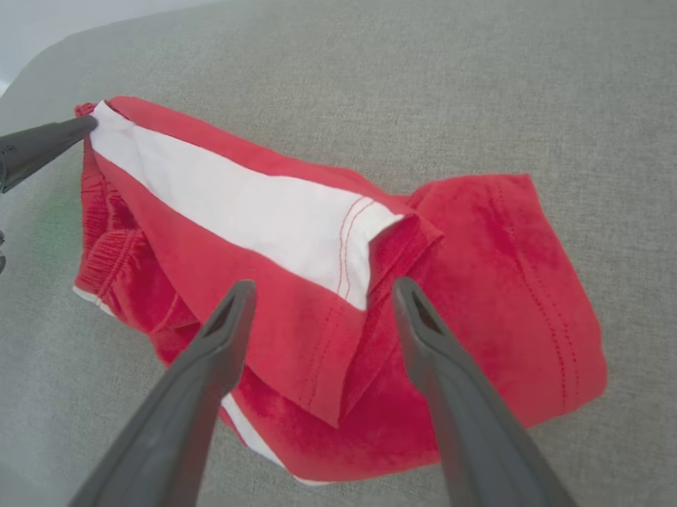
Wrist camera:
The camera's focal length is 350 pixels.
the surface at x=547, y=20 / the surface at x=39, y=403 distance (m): 0.43
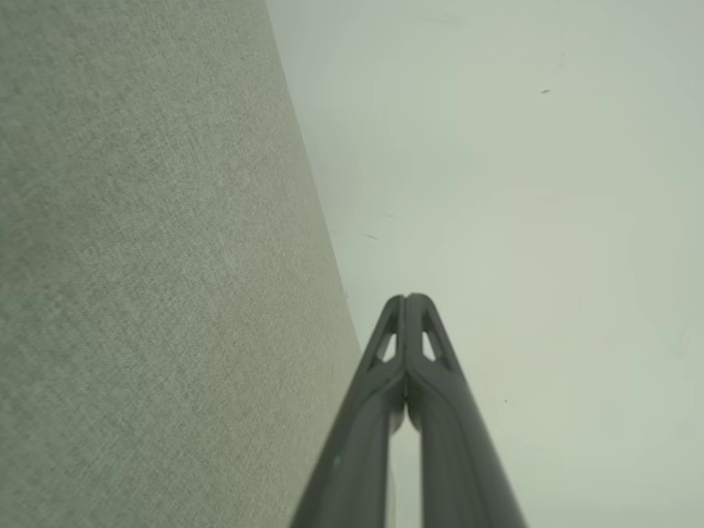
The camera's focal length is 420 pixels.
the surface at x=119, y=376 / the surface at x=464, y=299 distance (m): 0.53
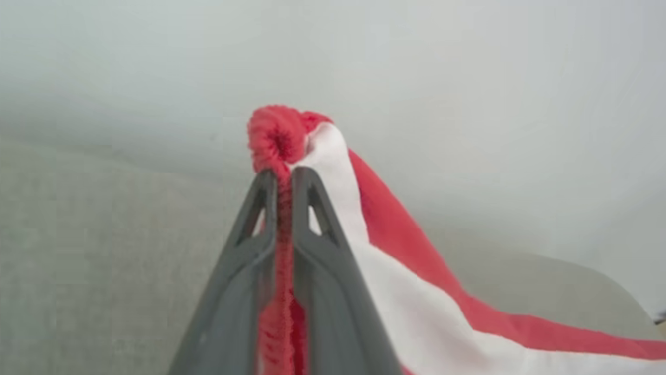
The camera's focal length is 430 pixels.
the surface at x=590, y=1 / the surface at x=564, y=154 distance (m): 0.23
